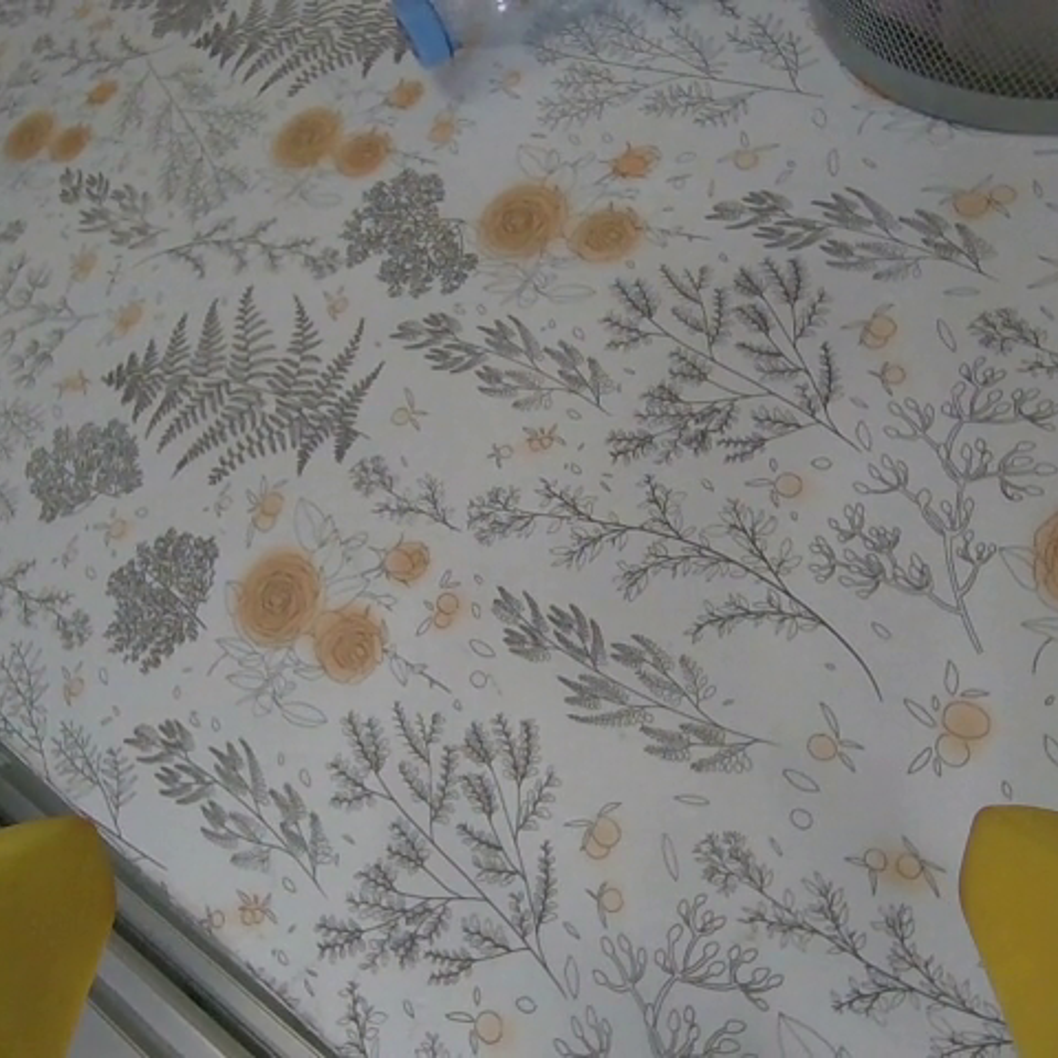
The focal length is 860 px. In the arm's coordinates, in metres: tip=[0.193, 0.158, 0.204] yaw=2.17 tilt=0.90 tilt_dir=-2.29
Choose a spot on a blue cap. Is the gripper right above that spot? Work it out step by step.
Blue cap: at (428, 54)
Where the gripper would land: (728, 891)
Gap right in the image ≈ -0.090 m
Gap up in the image ≈ 0.361 m
Image right, in the arm's axes = (cos(yaw), sin(yaw)) = (cos(2.17), sin(2.17)) = (-0.564, 0.826)
Image up, in the arm's axes = (-sin(yaw), cos(yaw)) = (-0.826, -0.564)
Move = gap right · image right + gap up · image up = -0.090 · (-0.564, 0.826) + 0.361 · (-0.826, -0.564) = (-0.247, -0.278) m
Target = tip + move = (0.193, 0.158) + (-0.247, -0.278) = (-0.054, -0.120) m
Distance to move = √((-0.247)² + (-0.278)²) = 0.372 m
Lined up (within 0.02 m)? 0.372 ≥ 0.02, so no
